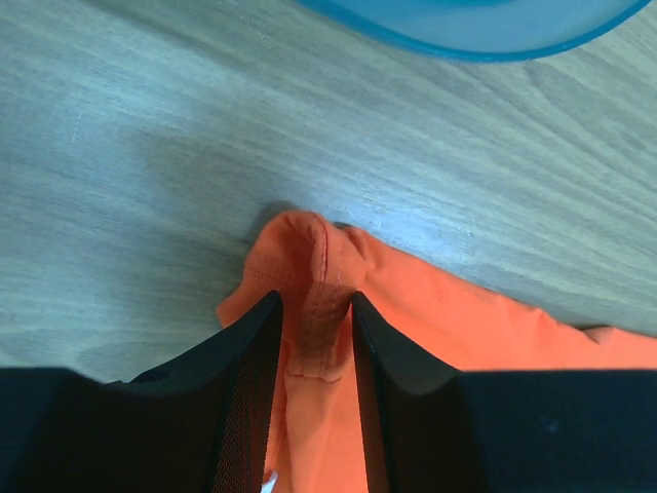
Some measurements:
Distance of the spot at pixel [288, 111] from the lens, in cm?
15.0 cm.

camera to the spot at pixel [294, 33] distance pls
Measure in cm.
14.5 cm.

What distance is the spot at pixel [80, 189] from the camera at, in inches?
5.3 in.

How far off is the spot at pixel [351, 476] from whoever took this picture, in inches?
7.6 in.

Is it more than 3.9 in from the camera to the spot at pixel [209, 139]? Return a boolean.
True

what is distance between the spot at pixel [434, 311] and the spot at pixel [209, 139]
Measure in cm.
11.8 cm.

